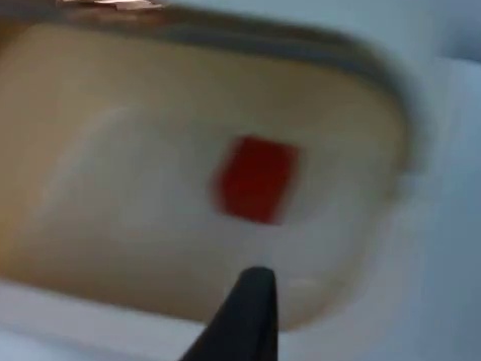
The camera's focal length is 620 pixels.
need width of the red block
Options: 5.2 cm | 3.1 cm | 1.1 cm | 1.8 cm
5.2 cm
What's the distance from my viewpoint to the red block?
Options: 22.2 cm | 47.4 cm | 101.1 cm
47.4 cm
